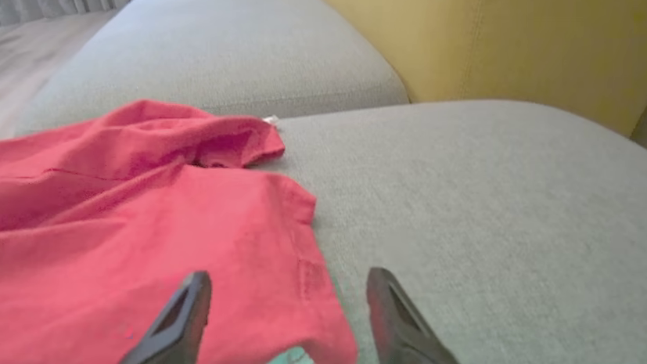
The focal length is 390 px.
How far is the yellow backrest @ 526,9 from where the picture was taken? In cm, please. Number only.
47.3
How far does the spot at pixel 603,309 lie from the point of view of this shot? In cm, please. Number only.
17.6
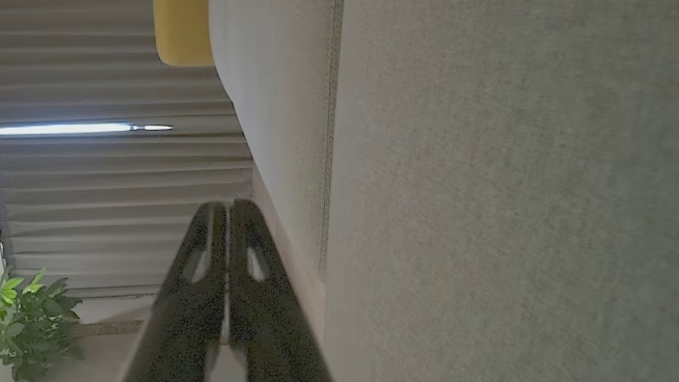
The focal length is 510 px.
How far is the grey cushion @ 596,178 from where the picture was taken? In cm, please. Number only.
16.1
How far does the spot at pixel 503,344 lie from the point of view of this shot? In cm, please. Number only.
20.2
